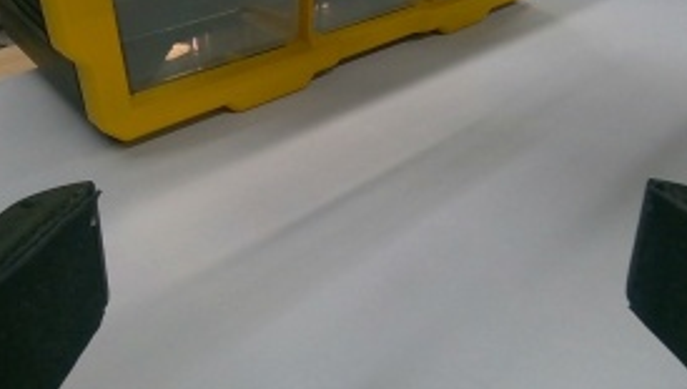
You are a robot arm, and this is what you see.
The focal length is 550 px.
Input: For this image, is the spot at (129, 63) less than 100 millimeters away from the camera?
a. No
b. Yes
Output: a
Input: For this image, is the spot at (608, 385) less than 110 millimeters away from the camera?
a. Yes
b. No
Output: b
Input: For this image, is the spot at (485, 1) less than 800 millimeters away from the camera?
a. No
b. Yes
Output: b
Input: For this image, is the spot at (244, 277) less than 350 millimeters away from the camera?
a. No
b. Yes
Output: b
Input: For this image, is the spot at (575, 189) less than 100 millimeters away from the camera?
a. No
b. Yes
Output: a
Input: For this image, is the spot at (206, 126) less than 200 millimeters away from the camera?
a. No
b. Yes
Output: a
